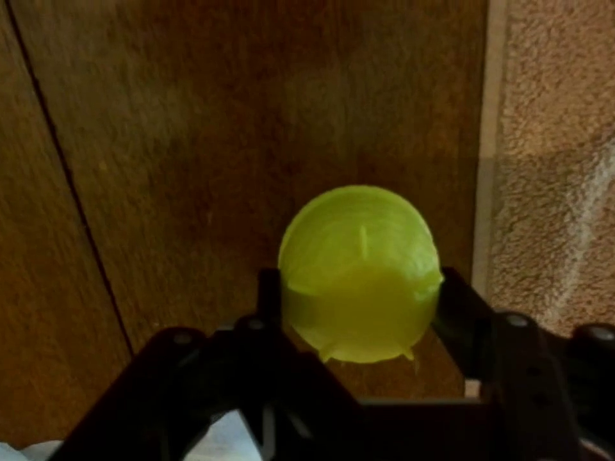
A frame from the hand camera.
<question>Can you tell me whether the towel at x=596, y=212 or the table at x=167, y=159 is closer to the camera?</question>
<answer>table</answer>
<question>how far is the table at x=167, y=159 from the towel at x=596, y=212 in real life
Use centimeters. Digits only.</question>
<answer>16.8</answer>
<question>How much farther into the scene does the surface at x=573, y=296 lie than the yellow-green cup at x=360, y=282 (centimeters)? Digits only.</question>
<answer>7.1</answer>
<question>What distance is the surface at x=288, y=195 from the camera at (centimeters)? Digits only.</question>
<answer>17.2</answer>
